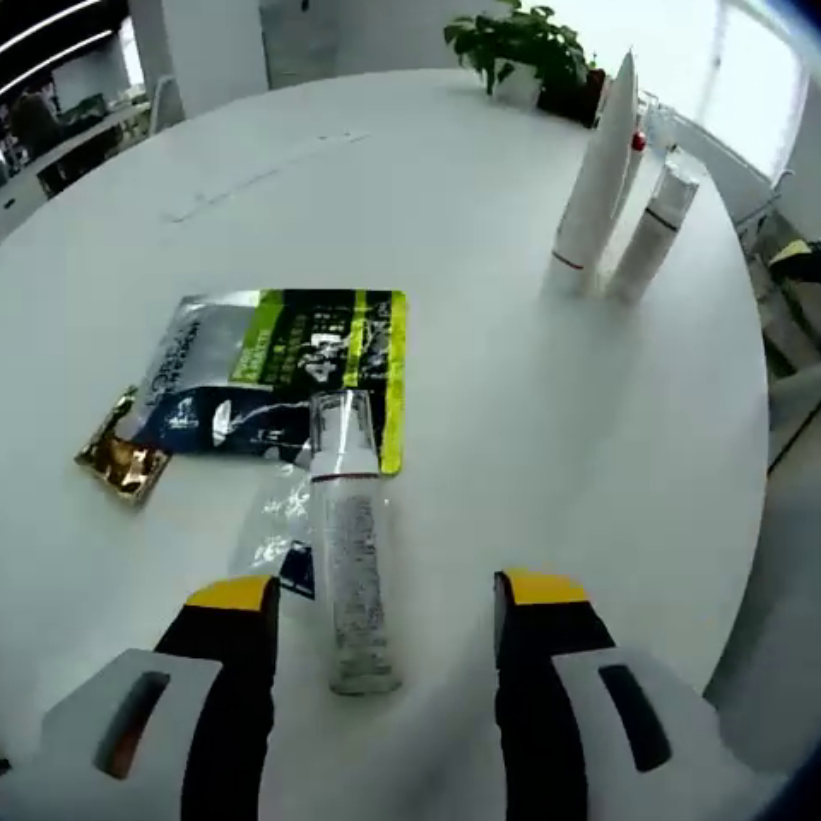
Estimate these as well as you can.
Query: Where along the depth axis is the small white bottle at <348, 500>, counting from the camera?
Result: around 0.130 m
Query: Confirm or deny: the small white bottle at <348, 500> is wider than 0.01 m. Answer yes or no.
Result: yes
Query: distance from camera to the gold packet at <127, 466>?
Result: around 0.166 m
